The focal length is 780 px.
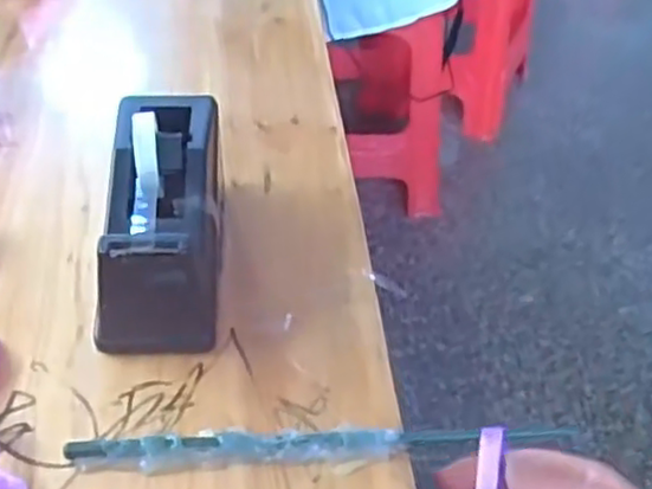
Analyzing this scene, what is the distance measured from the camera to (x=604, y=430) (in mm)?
1263

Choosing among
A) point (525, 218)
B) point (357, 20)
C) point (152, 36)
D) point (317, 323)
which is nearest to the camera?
point (317, 323)

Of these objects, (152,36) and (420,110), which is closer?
(152,36)

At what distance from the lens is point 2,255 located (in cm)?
45.8

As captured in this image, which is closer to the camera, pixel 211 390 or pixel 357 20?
pixel 211 390

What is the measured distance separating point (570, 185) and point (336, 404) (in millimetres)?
1503

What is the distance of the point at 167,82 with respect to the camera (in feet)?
2.015

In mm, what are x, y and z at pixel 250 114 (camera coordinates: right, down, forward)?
(-56, -97, 585)

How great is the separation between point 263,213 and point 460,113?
1.437 metres

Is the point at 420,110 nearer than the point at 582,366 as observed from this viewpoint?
No

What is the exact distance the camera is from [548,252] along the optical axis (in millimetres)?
1583

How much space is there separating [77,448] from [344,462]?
121 mm

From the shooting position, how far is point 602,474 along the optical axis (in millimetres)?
395

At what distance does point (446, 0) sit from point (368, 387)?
1.085 meters

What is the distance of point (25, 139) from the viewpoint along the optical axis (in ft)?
1.803

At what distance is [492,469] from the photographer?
362mm

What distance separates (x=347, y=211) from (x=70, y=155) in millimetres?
195

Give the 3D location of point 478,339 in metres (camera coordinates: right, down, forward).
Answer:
(0.272, 0.169, 1.396)

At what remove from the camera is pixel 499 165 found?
1.793 metres

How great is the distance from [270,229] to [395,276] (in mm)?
1049

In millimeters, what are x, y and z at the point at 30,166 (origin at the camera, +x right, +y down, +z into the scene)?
(-198, -52, 526)

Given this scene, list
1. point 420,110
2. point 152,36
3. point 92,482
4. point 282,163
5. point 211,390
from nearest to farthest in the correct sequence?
point 92,482
point 211,390
point 282,163
point 152,36
point 420,110

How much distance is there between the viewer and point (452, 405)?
1.276 meters
